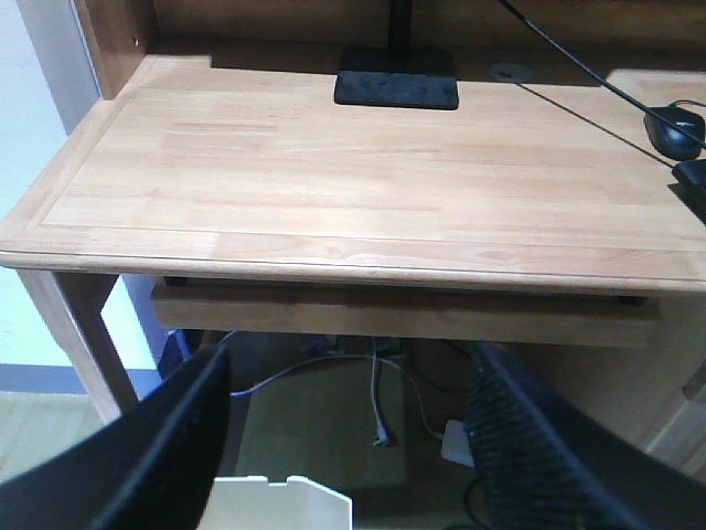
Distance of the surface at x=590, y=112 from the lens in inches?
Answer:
Approximately 29.9 in.
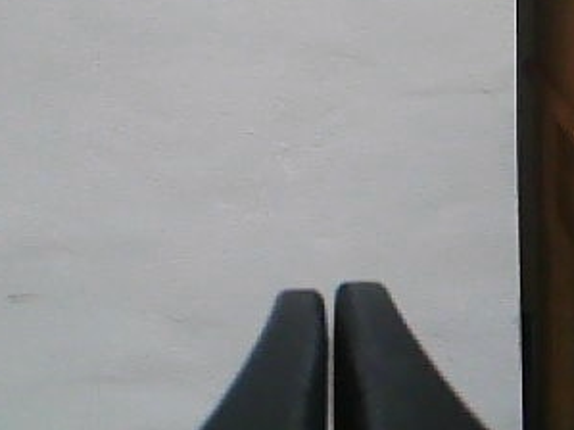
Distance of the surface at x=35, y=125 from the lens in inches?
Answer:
Approximately 32.5 in.
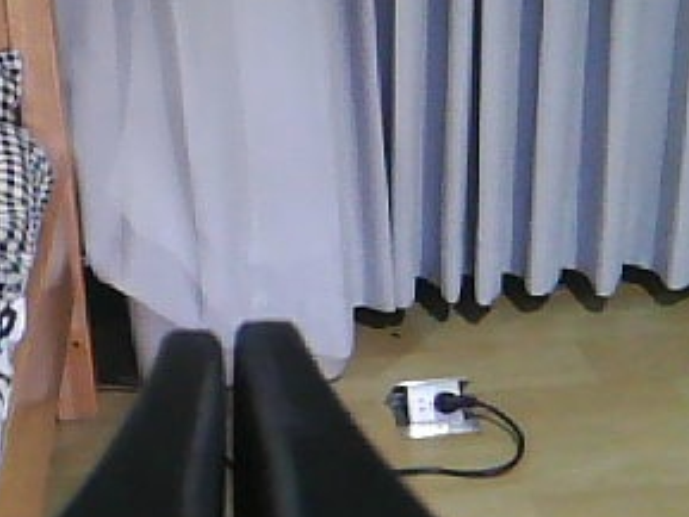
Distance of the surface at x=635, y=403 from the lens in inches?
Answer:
Approximately 74.5 in.
